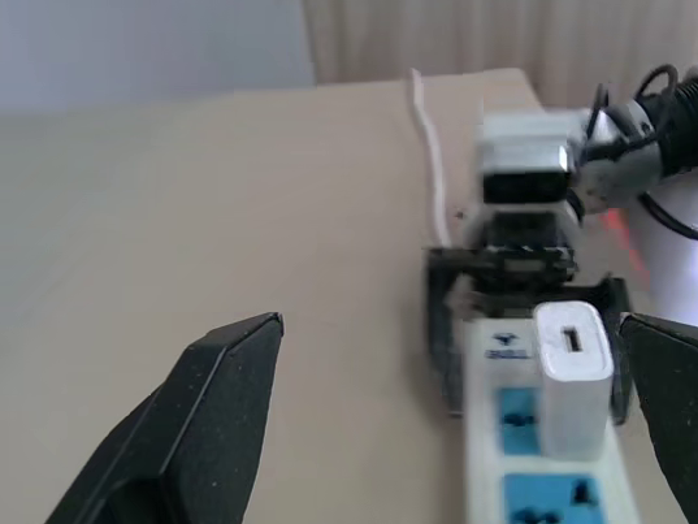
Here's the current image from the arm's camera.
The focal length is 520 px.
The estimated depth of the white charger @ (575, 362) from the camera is 18.1 centimetres.
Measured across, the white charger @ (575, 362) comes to 2.4 centimetres.
